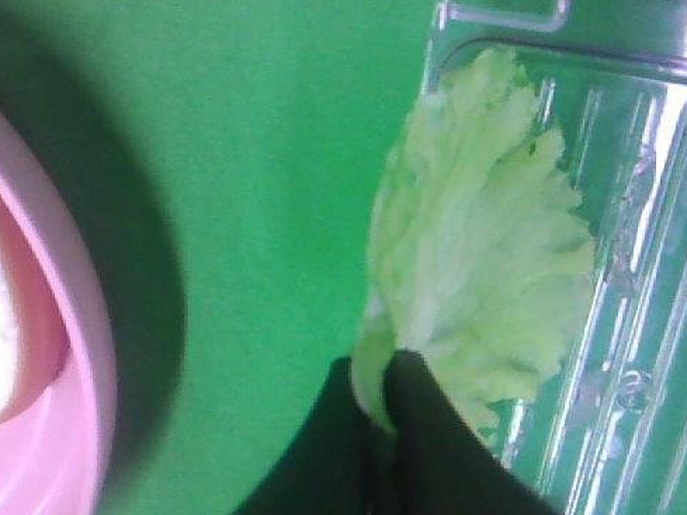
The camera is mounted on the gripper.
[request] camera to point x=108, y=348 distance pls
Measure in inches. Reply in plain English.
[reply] The camera is separated from point x=108, y=348 by 7.0in.
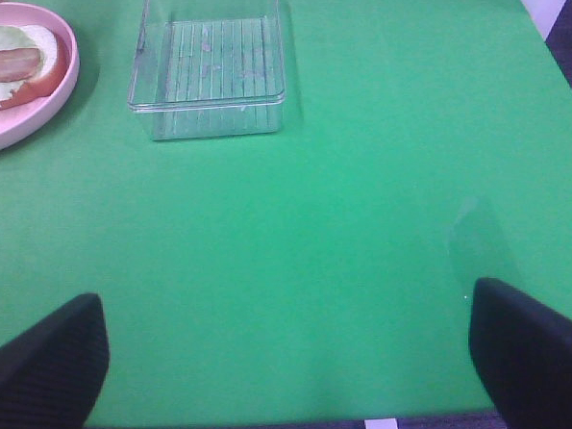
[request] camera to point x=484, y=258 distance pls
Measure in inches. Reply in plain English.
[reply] The camera is separated from point x=484, y=258 by 14.5in.
